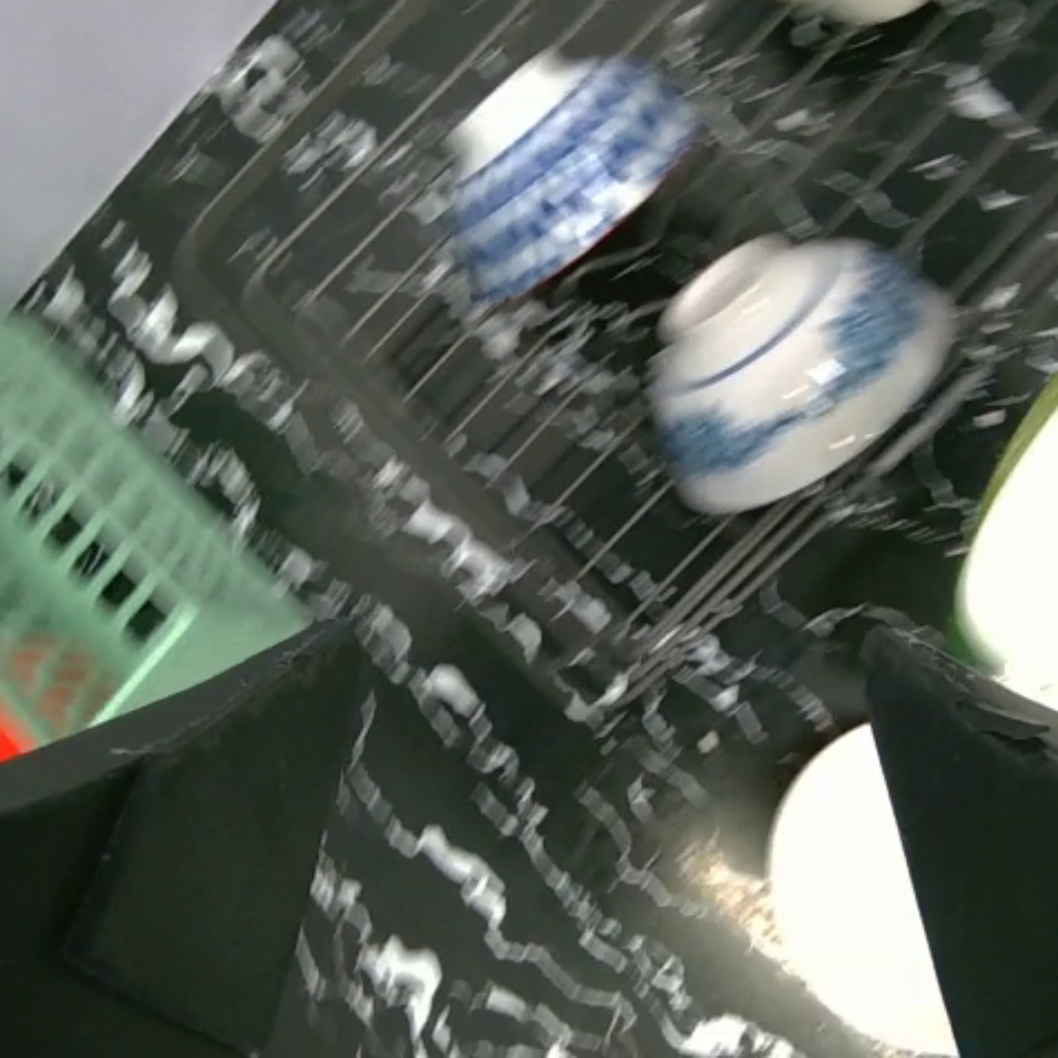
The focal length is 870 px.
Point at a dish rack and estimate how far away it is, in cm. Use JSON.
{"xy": [880, 134], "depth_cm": 40.7}
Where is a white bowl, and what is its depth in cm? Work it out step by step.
Location: (802, 350)
Edge pixels: (674, 471), (888, 257)
Size in pixels = sqrt((888 - 674)^2 + (471 - 257)^2) = 303 px
Physical size: about 10.7 cm
Depth = focal length * physical size / size in pixels = 870 * 10.7 / 303 = 30.7 cm
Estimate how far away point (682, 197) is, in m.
0.419
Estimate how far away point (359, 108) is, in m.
0.460
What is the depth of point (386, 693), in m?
0.409
